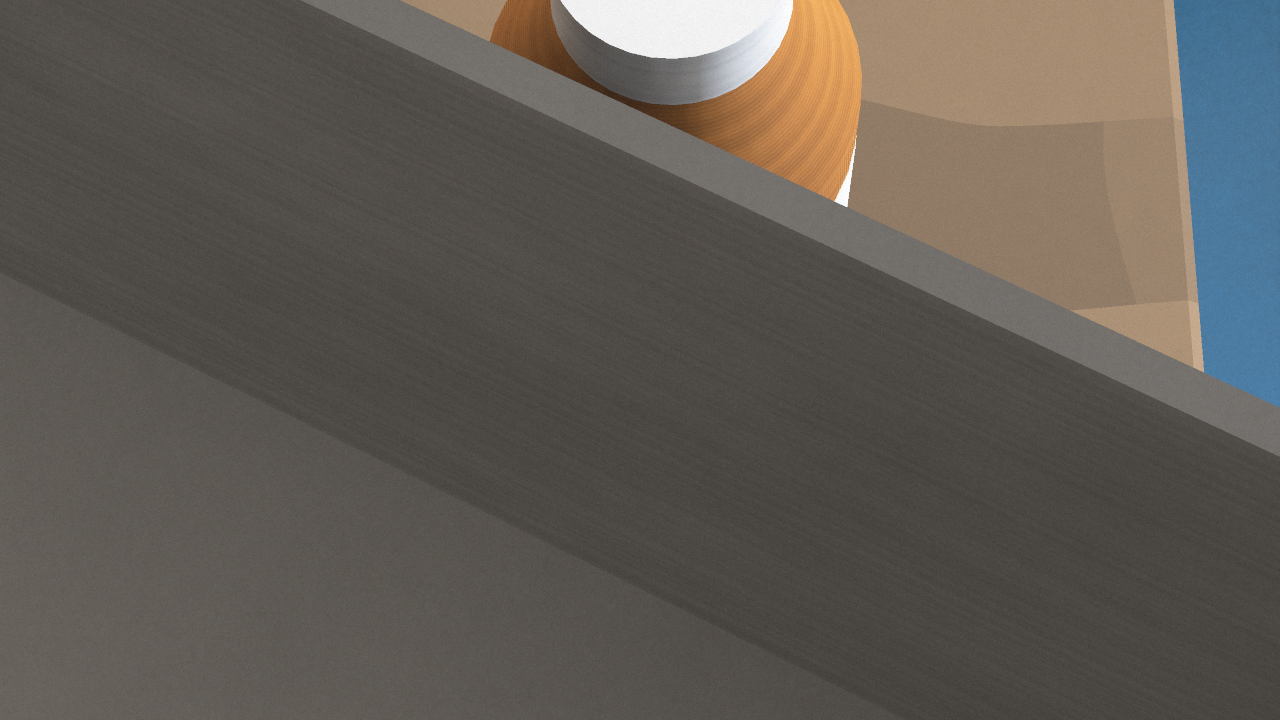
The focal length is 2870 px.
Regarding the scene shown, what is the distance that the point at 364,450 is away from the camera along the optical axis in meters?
0.445

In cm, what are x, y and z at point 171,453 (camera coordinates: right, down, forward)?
(-7.3, 1.5, 44.7)

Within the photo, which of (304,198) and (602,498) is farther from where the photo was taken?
(602,498)

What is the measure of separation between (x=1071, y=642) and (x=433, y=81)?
0.117m

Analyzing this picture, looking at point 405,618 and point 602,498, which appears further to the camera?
point 405,618

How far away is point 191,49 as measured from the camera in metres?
0.316

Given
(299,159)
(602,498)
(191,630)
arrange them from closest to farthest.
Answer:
1. (299,159)
2. (602,498)
3. (191,630)

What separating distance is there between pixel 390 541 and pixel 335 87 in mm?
148

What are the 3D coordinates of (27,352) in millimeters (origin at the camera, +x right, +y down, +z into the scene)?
(-97, -1, 453)

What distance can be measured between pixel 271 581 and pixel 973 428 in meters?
0.167

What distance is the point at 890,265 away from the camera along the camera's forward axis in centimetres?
27.7

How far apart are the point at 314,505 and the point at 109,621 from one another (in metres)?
0.036

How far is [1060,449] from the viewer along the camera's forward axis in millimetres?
296

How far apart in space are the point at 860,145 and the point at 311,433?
0.329ft

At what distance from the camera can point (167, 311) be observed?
427 mm

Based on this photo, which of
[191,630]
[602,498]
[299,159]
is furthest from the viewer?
[191,630]

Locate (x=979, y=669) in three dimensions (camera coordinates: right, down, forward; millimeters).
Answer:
(46, 42, 386)

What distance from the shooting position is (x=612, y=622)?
437mm

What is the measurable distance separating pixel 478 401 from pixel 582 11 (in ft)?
0.229

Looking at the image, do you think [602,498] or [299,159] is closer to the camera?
[299,159]

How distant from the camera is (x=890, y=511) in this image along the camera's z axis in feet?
1.125

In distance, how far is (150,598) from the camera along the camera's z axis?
17.29 inches

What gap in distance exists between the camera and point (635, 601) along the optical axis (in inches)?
17.24
